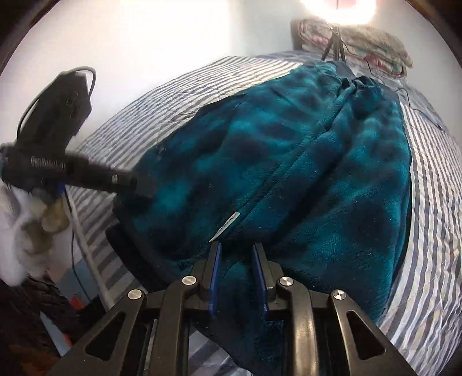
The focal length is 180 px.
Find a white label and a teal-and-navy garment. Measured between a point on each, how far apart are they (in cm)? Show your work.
White label: pixel (236, 214), depth ~ 14.1 cm
Teal-and-navy garment: pixel (307, 153), depth ~ 15.3 cm
Offset across the image ~ 8.6 cm
Depth offset = 15.3 - 14.1 = 1.2 cm
Distance = sqrt(offset across the image**2 + depth offset**2) = sqrt(8.6**2 + 1.2**2) = 8.7 cm
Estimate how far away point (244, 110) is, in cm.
22.2
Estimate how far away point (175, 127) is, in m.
0.273
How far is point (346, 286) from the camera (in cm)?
9.5
